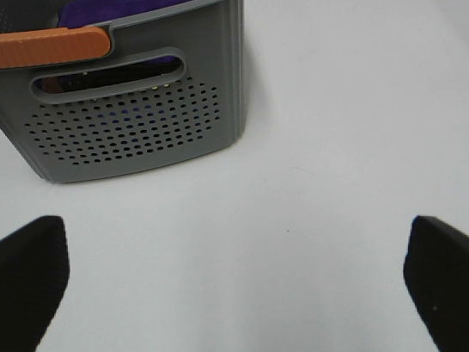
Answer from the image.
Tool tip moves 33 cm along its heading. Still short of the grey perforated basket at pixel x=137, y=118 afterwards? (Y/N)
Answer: N
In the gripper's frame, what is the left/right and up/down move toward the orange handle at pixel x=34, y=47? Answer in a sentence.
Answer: You point straight at the orange handle at pixel x=34, y=47 after moving 13.7 cm to the left and 2.3 cm up.
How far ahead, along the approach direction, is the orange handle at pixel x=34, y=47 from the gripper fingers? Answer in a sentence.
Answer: Measured along the approach axis, the fingertips are short of the orange handle at pixel x=34, y=47 by 19.5 cm.
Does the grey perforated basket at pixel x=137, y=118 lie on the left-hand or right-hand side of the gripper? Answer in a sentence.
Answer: Compared with the jaws, the grey perforated basket at pixel x=137, y=118 is off to the left.
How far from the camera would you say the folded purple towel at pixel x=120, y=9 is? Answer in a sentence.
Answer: The camera's distance to the folded purple towel at pixel x=120, y=9 comes out to 50.6 cm.
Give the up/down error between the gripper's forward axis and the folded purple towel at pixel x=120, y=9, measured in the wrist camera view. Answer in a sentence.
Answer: Relative to where the jaws point in the wrist view, the folded purple towel at pixel x=120, y=9 is 3.1 cm up.
